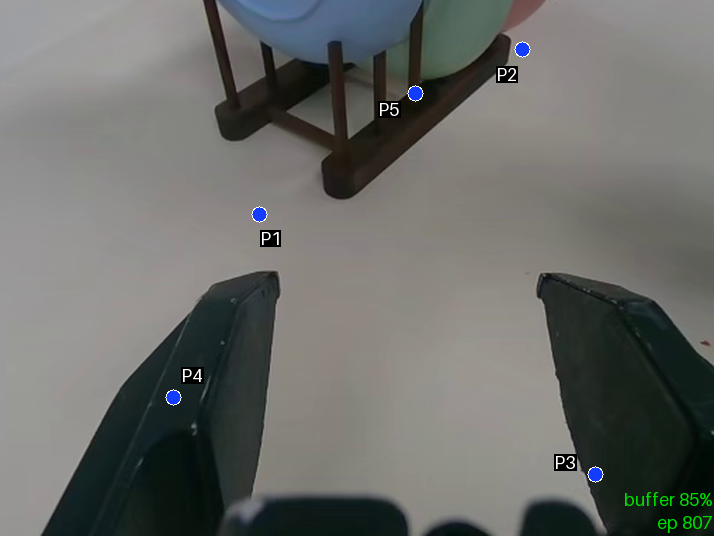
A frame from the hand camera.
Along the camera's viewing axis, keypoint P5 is 13.5in out.
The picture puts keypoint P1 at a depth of 12.4in.
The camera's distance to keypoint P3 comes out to 3.2in.
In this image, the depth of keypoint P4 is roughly 2.5in.
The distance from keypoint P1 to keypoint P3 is 10.1in.
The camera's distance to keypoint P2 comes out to 16.4in.
